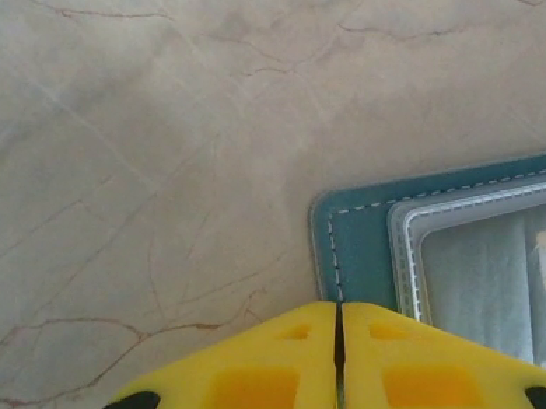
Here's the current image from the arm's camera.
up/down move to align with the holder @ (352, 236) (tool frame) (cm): up: 1.3
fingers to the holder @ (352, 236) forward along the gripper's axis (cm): 1.0
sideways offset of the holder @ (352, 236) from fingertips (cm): right: 0.2
